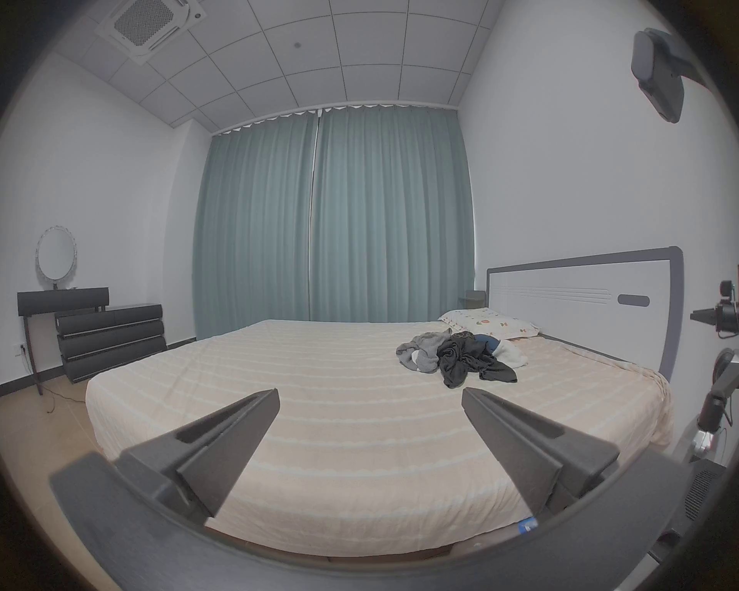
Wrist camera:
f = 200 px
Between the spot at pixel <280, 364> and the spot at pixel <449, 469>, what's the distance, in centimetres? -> 66.2
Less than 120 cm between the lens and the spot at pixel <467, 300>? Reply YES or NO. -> NO.
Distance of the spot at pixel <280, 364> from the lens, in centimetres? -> 71.4
